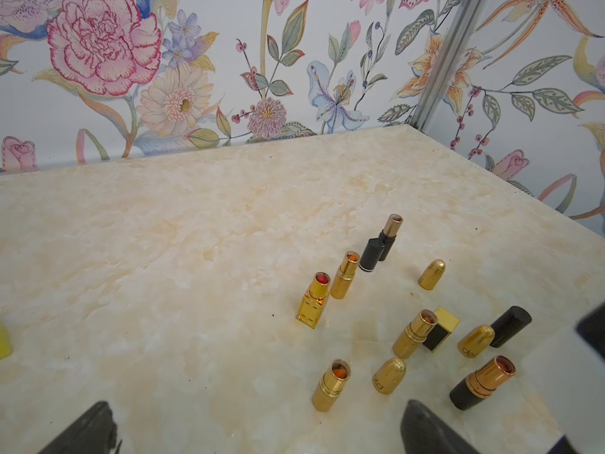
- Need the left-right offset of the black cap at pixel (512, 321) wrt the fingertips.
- 26.6 centimeters to the right or so.
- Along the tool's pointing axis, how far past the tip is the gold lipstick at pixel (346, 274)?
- Looks like 22.3 centimeters.
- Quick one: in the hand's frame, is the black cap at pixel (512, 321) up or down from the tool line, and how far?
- The gripper's vertical error to the black cap at pixel (512, 321), expressed in its own frame, is 11.3 centimeters down.
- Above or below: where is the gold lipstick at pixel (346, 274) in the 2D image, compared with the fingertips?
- The gold lipstick at pixel (346, 274) appears above the fingertips in the 2D image.
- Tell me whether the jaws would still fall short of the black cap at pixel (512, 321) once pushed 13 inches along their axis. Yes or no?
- No
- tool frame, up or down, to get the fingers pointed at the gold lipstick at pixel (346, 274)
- For pointing at the gold lipstick at pixel (346, 274), the required vertical shift in the gripper frame is down.
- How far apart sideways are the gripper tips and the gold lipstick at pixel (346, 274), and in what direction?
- 9.8 centimeters to the right to line up with the gold lipstick at pixel (346, 274).
